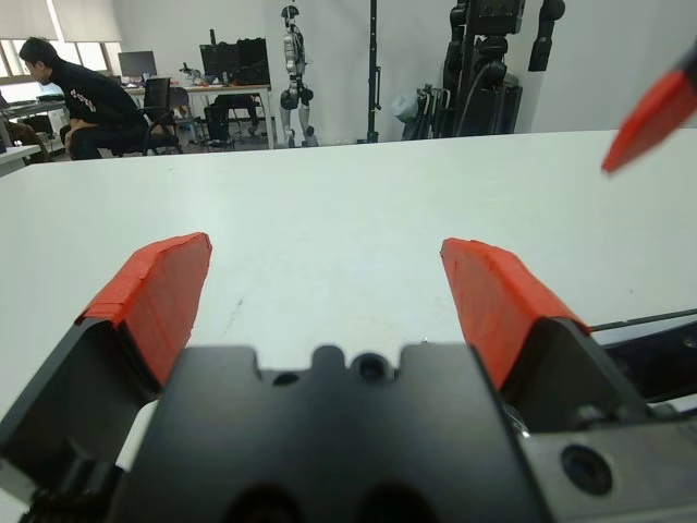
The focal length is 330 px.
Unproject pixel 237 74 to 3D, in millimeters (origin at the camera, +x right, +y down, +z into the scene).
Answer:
(-857, -1898, 3121)

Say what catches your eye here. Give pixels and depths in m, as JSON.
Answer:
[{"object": "seated person", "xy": [86, 100], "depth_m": 1.936}]

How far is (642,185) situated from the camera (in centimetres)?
40.4

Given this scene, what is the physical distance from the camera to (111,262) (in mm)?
287

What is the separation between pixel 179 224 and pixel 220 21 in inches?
163.98

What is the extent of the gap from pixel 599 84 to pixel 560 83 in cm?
20.7

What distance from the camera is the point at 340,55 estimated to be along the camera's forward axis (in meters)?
2.64

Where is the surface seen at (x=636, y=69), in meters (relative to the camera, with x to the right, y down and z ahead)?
(1.725, -1.142, 1.754)

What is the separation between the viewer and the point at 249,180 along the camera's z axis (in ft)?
1.56

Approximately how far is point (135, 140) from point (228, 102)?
1.52 metres

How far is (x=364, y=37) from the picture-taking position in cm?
256.0

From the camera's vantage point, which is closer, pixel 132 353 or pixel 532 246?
pixel 132 353

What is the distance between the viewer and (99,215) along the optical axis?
1.258 ft

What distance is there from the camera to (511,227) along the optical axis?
315 mm

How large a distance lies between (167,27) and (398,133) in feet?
9.52

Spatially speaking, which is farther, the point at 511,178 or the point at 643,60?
the point at 643,60

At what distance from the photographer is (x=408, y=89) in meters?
2.75

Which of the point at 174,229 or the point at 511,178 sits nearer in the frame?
the point at 174,229
